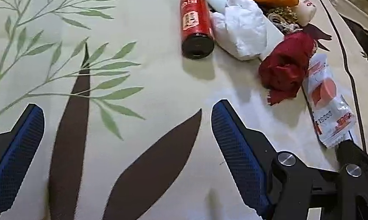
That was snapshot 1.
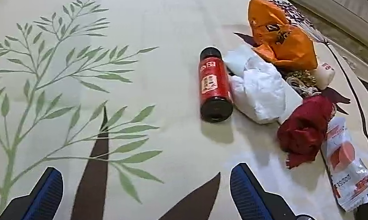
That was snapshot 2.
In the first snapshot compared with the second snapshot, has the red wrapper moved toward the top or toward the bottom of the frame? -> toward the top
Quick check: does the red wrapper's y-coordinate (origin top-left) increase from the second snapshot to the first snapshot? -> no
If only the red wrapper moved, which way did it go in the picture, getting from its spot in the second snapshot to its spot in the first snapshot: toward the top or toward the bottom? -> toward the top
